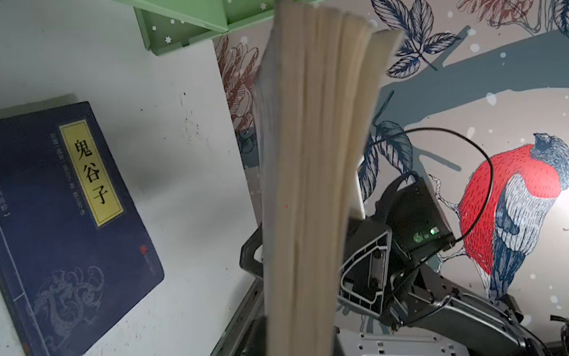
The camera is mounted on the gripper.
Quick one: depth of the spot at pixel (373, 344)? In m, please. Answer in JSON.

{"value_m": 0.567}

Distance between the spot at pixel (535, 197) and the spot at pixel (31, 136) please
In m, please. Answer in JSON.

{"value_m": 0.856}

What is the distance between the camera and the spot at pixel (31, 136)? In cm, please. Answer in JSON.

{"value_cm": 30.2}

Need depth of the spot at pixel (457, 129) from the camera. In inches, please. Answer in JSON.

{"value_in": 30.2}

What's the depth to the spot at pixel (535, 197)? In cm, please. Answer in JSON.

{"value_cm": 76.3}

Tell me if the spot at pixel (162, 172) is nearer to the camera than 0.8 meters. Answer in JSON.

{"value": true}

